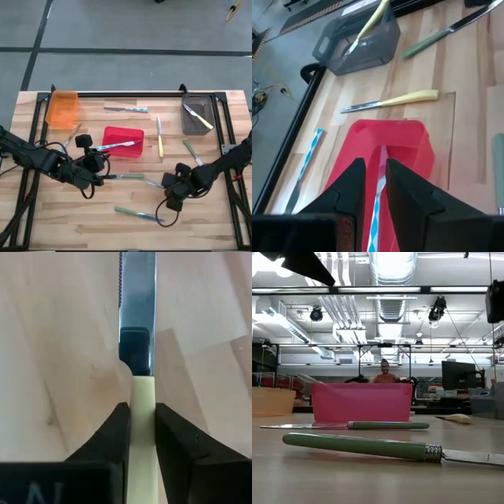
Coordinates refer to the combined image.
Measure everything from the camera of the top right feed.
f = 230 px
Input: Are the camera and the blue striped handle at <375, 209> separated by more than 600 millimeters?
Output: no
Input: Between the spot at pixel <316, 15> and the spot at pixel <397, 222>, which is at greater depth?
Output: the spot at pixel <316, 15>
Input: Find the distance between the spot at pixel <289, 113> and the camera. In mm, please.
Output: 2326 millimeters
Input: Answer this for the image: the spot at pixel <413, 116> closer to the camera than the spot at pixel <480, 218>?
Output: no
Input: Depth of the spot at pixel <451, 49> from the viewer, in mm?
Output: 447 millimeters
